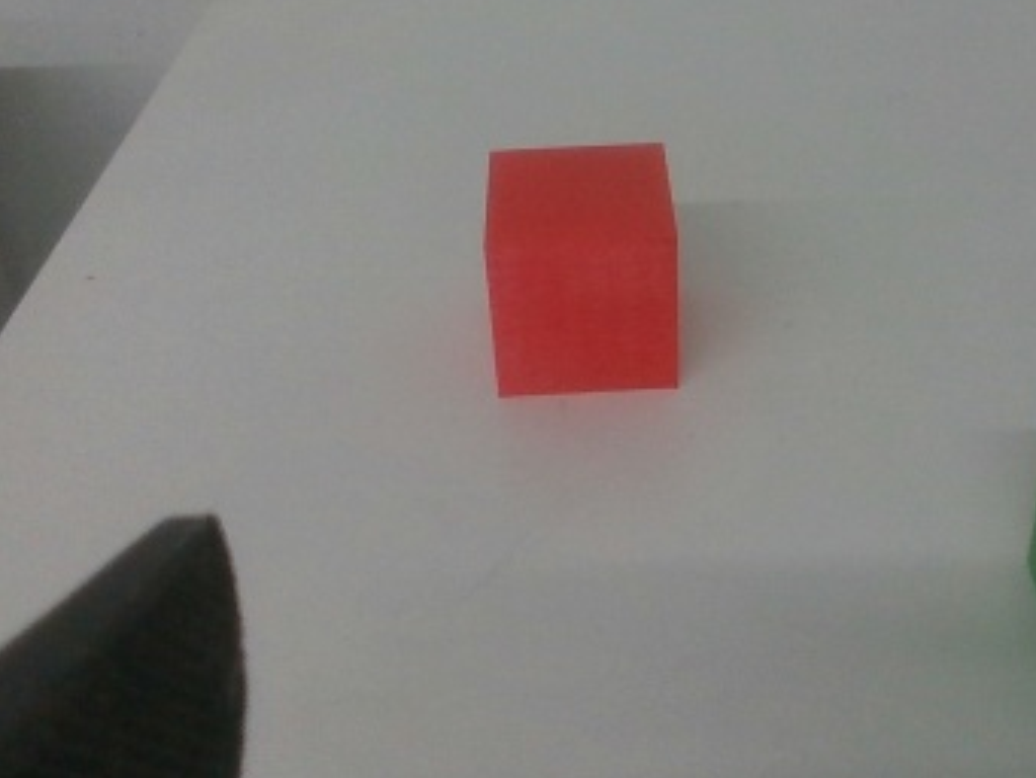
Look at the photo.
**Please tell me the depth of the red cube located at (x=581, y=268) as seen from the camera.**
approximately 35.7cm

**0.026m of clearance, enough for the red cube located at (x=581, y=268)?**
no

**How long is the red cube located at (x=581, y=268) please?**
approximately 7.1cm

